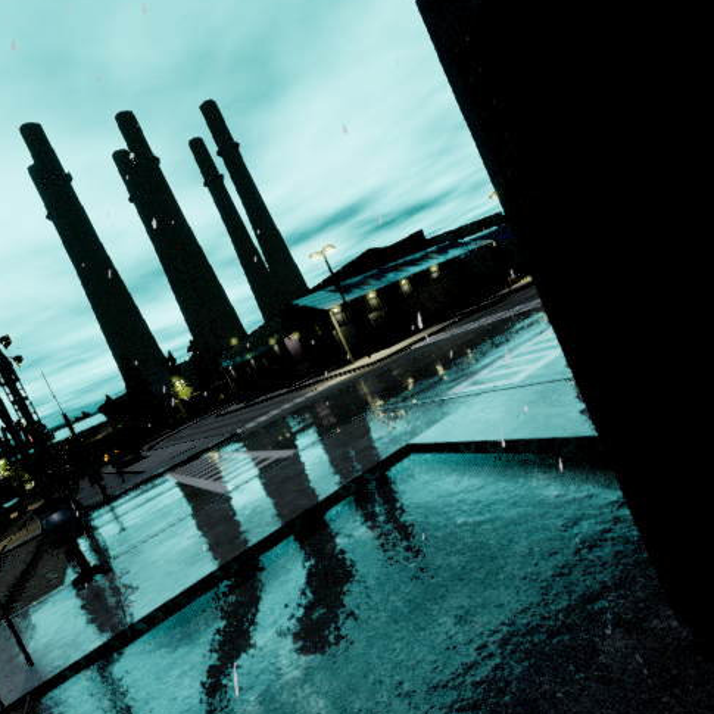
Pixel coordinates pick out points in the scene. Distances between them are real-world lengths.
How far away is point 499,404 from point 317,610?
5511 mm

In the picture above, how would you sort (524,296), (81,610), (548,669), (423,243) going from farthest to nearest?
(423,243) → (524,296) → (81,610) → (548,669)

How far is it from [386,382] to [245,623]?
17086 mm

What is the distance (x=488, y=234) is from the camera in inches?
2787

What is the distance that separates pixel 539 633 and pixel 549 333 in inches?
537

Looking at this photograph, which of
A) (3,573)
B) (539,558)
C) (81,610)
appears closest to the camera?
(539,558)

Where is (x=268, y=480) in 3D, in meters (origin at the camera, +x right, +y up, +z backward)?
(-2.28, -3.20, -11.89)

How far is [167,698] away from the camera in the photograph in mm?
4837

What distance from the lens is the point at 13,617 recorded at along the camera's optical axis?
9.72 m

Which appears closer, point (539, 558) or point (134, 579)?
point (539, 558)

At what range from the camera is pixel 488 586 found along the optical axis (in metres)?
4.85

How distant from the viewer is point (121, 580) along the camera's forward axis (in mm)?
8956

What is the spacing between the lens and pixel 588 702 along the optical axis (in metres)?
3.18

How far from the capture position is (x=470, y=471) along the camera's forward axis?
26.4 feet

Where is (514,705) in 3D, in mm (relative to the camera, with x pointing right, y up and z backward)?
(1156, -2571, -3384)

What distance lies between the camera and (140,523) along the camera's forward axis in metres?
15.3

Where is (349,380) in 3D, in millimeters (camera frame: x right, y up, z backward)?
(-534, -1672, -32052)

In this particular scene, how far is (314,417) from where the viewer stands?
21.9 metres

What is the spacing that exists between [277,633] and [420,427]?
5713 mm

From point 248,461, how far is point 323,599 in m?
12.6

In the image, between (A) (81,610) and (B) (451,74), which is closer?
(B) (451,74)

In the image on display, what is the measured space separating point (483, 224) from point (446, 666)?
79509 millimetres

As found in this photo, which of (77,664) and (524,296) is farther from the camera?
(524,296)
